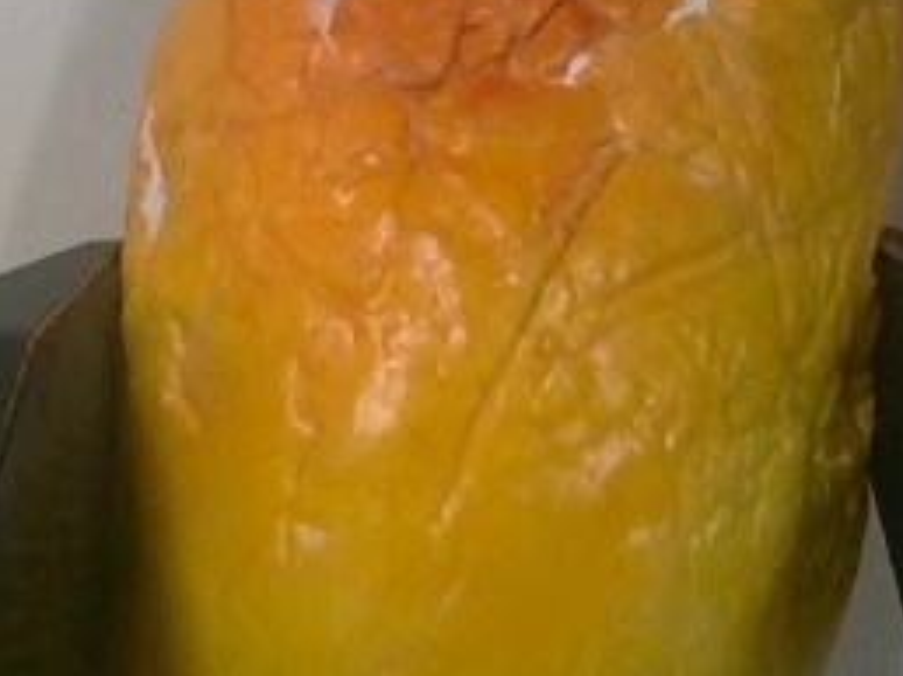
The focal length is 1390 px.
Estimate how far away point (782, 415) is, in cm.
7.6
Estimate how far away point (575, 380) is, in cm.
7.2
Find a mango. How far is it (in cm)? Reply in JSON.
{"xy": [519, 281], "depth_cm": 7.4}
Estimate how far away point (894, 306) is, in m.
0.086
